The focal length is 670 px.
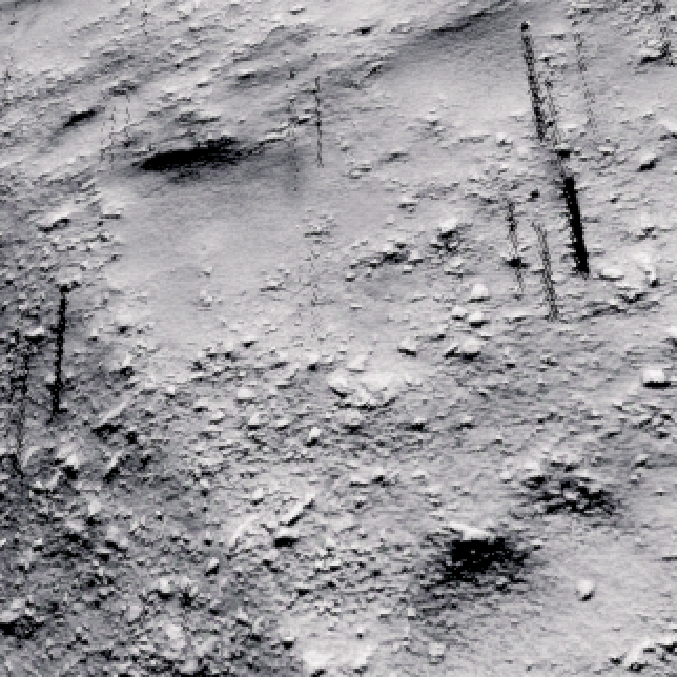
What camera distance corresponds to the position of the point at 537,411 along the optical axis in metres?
2.61

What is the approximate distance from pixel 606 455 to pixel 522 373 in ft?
1.42

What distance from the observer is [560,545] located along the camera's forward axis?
2323mm

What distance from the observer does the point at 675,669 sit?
206cm

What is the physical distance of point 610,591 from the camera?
221 cm

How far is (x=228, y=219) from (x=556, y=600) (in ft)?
7.95

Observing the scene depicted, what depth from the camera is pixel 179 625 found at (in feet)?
8.40

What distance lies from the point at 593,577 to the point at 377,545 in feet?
2.33

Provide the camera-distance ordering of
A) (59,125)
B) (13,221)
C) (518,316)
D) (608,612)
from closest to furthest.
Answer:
(608,612) < (518,316) < (13,221) < (59,125)

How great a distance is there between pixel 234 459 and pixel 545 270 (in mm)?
1544

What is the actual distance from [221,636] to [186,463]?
2.36ft

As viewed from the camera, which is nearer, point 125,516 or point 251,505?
point 251,505

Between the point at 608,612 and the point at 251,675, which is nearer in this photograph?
the point at 608,612

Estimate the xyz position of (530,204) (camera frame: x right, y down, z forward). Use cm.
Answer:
(86, -61, 318)

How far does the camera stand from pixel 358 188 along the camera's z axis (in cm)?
352

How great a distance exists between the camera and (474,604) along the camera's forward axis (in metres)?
2.28

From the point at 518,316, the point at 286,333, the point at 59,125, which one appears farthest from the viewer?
the point at 59,125

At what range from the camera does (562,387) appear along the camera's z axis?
2638mm

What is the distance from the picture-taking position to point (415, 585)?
2.35 meters

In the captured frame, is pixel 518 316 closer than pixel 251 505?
No

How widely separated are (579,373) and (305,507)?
3.82 feet

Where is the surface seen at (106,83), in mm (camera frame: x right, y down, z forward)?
(-1773, -1930, 4957)

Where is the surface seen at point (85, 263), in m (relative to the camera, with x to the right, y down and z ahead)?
(-1.46, -0.43, 3.74)
